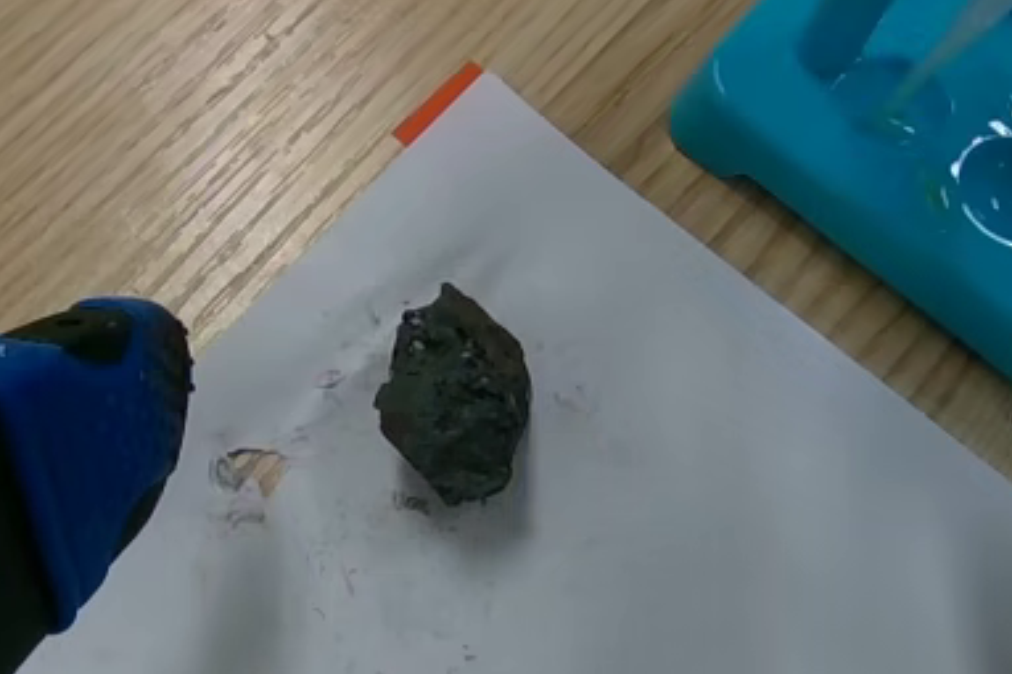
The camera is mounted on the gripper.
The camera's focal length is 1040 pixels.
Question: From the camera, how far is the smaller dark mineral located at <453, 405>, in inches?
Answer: It's 5.3 inches away.

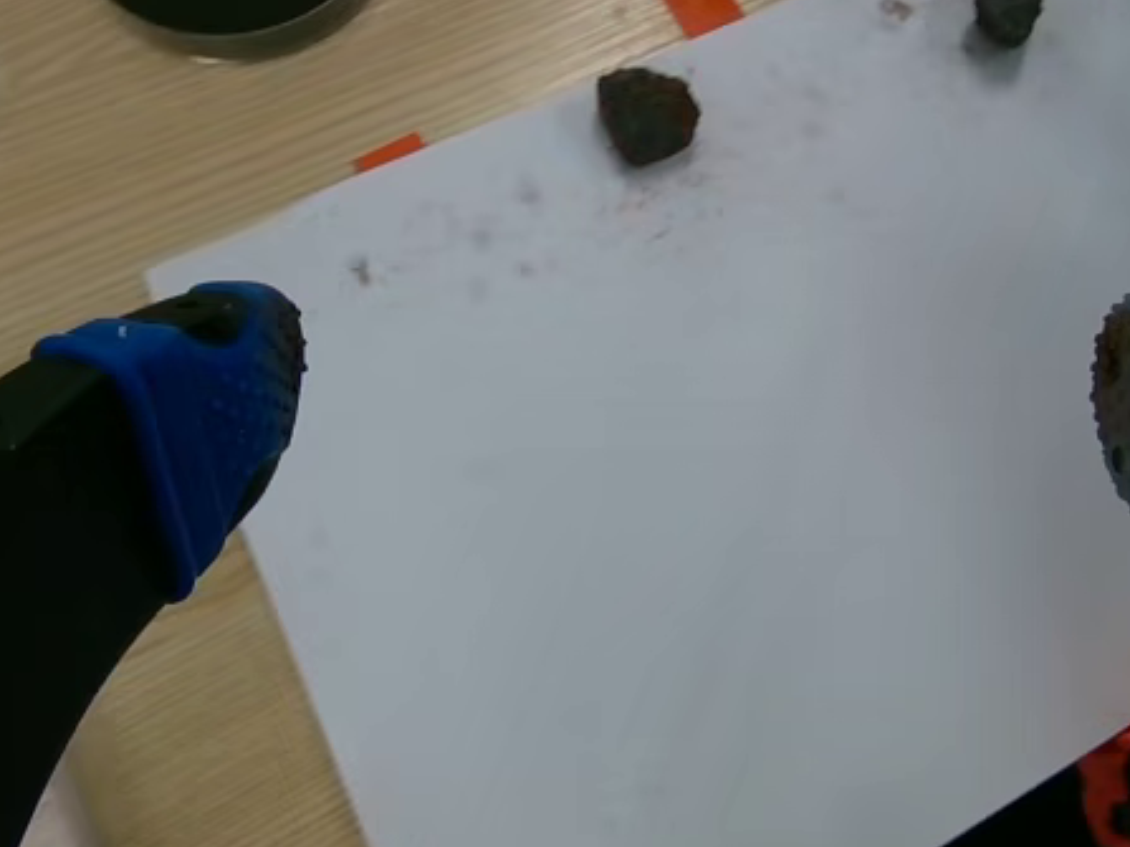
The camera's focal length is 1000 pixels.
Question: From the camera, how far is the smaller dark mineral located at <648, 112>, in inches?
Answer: It's 10.3 inches away.

